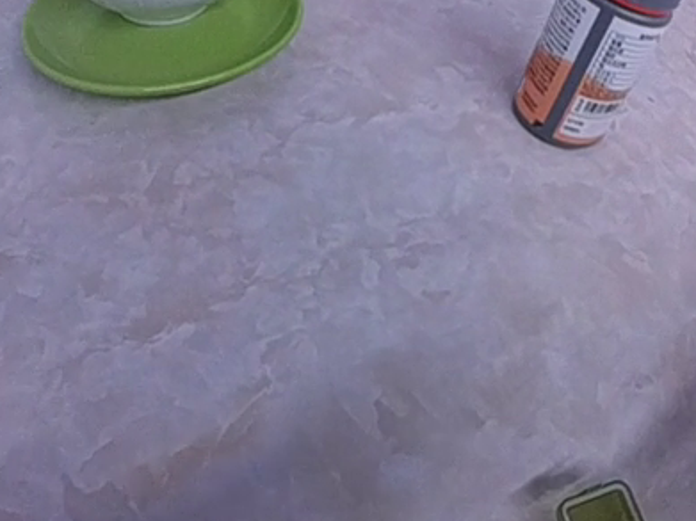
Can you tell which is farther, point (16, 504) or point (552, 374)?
point (552, 374)

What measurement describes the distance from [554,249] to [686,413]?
9.2 cm

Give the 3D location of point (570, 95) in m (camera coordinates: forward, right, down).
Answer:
(0.282, 0.104, -0.081)

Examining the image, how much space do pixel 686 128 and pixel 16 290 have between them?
0.370m

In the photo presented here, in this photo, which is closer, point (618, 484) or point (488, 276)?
point (618, 484)

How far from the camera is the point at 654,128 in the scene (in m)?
0.339

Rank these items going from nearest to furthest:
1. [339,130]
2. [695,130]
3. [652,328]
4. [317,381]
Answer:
[317,381], [652,328], [339,130], [695,130]

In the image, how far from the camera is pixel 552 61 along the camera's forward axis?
11.00 inches

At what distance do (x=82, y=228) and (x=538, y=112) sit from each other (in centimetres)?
21.9

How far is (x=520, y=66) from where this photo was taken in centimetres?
34.9

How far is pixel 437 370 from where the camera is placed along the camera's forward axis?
22.5 centimetres

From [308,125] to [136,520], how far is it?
188 millimetres

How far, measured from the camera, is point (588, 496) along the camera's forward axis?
0.598ft

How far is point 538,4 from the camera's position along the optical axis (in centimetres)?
40.2

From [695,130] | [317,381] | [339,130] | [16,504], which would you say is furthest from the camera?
[695,130]

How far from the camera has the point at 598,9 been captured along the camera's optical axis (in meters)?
0.245

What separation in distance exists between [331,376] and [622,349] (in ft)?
0.399

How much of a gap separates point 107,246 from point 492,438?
163mm

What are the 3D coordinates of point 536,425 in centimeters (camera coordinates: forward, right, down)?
(21.6, 6.8, 6.0)

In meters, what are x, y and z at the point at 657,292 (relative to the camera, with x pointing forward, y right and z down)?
(0.263, 0.141, 0.013)

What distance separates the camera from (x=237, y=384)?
0.211m

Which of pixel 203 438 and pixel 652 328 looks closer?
pixel 203 438

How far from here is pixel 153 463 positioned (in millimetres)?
191
